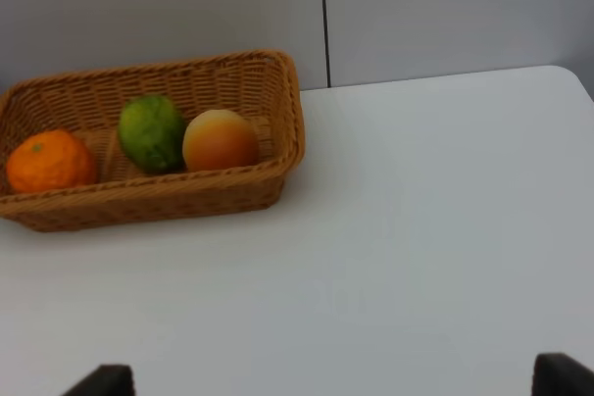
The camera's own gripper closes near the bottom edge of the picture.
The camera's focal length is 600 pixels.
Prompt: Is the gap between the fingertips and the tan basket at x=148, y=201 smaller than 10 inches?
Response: No

